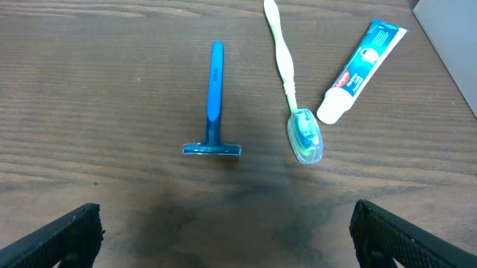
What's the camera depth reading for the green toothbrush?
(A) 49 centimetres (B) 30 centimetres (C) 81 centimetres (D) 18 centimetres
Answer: (D) 18 centimetres
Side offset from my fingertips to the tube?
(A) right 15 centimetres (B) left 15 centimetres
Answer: (A) right 15 centimetres
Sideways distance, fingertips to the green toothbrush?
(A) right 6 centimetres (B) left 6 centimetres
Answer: (A) right 6 centimetres
